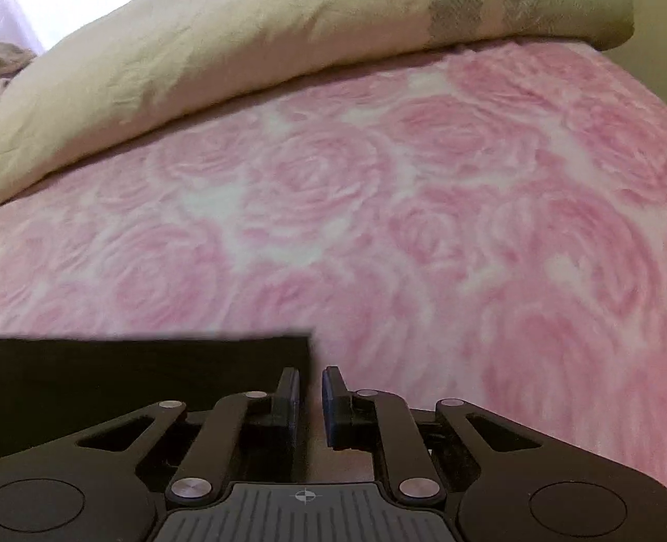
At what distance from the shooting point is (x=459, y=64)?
1.175 feet

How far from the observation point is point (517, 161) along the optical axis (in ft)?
0.862

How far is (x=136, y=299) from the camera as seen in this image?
0.819ft

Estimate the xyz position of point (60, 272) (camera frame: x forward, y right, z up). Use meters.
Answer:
(0.288, -0.249, 0.001)

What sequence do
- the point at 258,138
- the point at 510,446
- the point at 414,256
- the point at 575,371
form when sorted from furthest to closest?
the point at 258,138 > the point at 414,256 > the point at 575,371 > the point at 510,446

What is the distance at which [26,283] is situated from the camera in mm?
290

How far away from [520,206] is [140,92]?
39.5 cm

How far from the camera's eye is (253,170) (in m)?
0.309

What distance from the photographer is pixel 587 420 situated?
0.151 meters

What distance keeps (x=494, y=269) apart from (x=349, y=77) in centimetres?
27.4

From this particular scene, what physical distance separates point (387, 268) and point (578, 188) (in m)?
0.161

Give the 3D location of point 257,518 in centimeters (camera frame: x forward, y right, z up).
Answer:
(4.8, -1.1, -3.7)

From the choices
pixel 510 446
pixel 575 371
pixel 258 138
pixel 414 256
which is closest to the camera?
pixel 510 446

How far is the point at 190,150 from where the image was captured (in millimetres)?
350

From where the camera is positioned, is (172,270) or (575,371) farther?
(172,270)

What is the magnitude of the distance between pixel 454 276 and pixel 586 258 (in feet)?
0.298

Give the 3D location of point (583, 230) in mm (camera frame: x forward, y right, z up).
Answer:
(216, 168, 28)

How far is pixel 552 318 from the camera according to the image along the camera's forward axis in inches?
7.41

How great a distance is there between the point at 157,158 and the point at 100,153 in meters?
0.116

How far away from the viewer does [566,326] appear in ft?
0.601

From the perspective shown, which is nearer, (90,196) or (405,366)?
(405,366)

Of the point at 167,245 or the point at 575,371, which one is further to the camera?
the point at 167,245

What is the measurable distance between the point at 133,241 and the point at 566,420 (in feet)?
1.077
